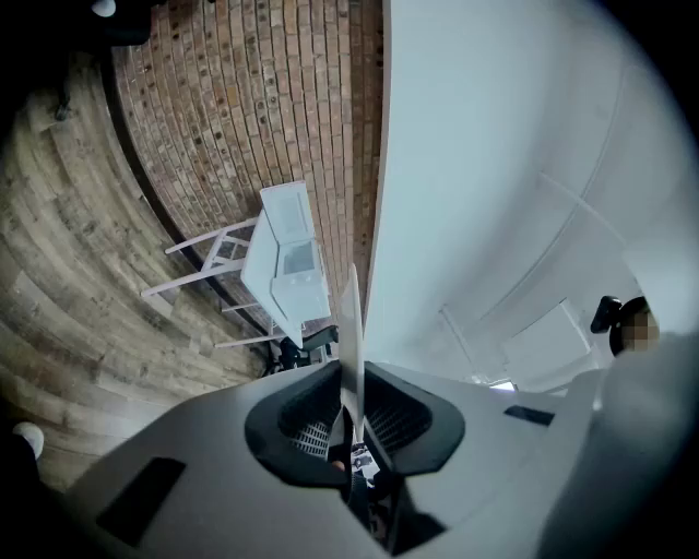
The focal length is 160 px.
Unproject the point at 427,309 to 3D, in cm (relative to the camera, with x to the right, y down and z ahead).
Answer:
(117.0, 43.8, 232.9)

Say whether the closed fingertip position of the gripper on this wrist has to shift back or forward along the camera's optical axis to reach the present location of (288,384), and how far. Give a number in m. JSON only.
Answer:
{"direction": "back", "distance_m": 0.037}

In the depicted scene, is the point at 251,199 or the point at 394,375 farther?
the point at 251,199

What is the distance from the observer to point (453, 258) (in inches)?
59.63

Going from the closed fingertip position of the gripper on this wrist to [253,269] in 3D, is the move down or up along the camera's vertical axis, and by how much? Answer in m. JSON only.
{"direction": "up", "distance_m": 0.098}

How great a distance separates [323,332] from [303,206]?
1.437 metres

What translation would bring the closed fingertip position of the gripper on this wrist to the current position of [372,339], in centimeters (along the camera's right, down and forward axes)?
(38.8, 95.3, 261.2)

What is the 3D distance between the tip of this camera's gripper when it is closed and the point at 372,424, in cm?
4.5

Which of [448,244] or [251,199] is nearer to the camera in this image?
[251,199]

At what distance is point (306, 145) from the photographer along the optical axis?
2.306 ft

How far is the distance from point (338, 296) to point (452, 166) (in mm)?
1534

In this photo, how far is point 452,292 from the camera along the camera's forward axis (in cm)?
209.5

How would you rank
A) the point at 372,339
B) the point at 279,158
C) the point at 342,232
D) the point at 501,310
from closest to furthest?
the point at 279,158
the point at 342,232
the point at 501,310
the point at 372,339

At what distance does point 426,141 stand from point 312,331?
2.436 m

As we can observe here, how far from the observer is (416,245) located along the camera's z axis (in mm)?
1258

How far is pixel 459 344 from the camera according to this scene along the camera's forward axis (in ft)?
6.996

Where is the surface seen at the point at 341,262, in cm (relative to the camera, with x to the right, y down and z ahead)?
(-7.5, -15.7, 142.5)

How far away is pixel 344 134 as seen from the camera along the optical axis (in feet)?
2.309

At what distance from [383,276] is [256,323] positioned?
154.0 centimetres

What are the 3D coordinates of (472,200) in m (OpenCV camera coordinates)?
(0.935, -0.614, 1.016)

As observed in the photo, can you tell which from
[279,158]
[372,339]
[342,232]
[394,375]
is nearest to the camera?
[394,375]

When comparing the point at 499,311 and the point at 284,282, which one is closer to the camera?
the point at 284,282

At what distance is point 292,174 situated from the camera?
0.795 m

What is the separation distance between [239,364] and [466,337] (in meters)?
2.908

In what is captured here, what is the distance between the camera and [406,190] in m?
0.885

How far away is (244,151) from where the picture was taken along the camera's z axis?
2.045ft

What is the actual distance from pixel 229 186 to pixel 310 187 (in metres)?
0.466
